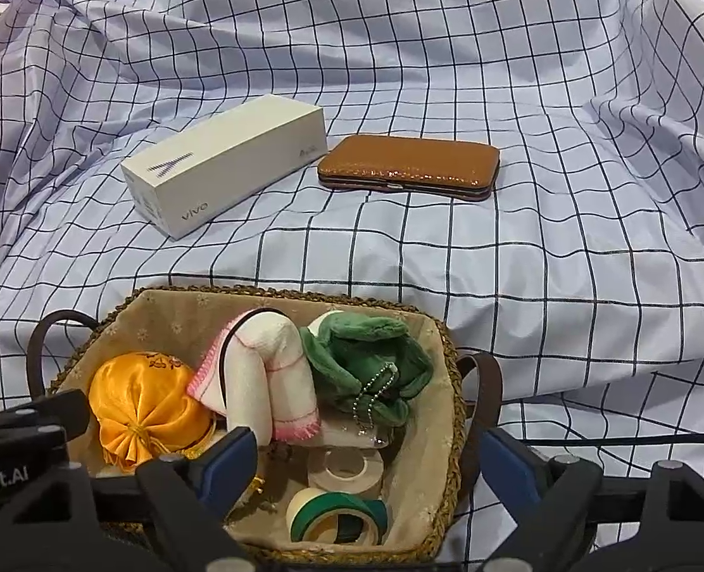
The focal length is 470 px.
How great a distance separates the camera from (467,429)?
0.234 m

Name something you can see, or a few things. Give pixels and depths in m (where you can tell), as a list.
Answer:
- silver bead chain [359,403]
- woven straw basket [442,410]: 0.253 m

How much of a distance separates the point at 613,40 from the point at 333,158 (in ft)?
1.253

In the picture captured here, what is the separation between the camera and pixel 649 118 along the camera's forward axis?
0.338 metres

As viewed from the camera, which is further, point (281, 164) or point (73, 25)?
point (73, 25)

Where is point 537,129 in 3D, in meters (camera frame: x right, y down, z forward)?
(0.195, -0.170, 0.461)

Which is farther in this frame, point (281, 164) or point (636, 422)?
point (281, 164)

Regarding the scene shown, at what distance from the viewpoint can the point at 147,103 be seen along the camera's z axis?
0.607 meters

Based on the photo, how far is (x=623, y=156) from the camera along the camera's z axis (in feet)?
1.327

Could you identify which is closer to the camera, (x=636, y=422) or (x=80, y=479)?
(x=80, y=479)

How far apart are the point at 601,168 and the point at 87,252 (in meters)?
0.484

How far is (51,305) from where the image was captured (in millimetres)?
365

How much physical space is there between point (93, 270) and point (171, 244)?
8.1 centimetres

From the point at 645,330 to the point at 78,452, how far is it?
380 millimetres

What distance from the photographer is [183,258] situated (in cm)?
35.9

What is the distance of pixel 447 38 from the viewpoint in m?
0.543

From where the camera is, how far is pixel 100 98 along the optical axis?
58.5 centimetres

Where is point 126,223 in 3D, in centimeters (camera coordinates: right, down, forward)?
(-22.1, -6.4, 42.8)
